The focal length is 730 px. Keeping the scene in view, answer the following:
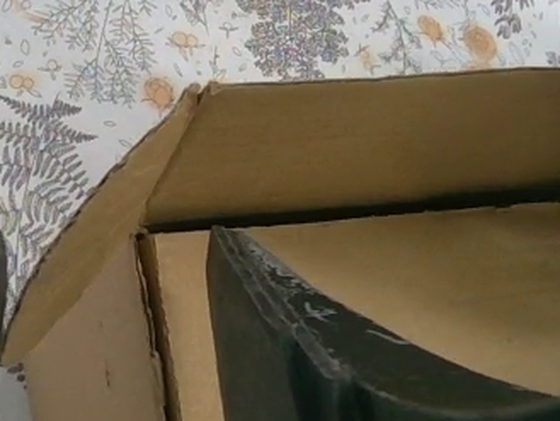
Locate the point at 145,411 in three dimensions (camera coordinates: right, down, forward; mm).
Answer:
(-33, 49, 180)

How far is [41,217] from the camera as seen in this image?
0.361 metres

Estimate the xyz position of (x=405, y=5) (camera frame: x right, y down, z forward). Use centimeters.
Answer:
(8.7, -14.7, 54.4)

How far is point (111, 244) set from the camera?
18.5 cm

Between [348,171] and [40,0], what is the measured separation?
0.988 feet

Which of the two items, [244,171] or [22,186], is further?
[22,186]

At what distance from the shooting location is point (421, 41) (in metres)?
0.535

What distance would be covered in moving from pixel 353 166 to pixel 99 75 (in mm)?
266

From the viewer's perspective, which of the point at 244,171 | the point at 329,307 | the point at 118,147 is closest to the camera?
the point at 329,307

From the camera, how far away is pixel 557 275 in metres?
0.229

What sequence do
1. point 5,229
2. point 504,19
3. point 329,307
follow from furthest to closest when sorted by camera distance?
point 504,19
point 5,229
point 329,307

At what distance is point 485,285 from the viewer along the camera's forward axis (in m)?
0.217

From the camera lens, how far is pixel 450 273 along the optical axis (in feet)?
0.698

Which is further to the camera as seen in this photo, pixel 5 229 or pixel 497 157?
pixel 5 229

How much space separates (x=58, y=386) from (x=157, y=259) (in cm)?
11.3

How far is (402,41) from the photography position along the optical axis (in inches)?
20.76

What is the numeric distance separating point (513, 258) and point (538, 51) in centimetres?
39.8

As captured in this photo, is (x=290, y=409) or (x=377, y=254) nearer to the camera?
(x=290, y=409)

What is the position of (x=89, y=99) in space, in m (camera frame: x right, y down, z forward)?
(-0.108, -0.062, 0.401)

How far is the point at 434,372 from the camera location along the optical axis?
0.278 feet

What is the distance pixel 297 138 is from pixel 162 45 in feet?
0.983

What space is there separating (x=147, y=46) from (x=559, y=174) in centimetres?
27.4

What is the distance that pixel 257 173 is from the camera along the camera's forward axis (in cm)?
17.1
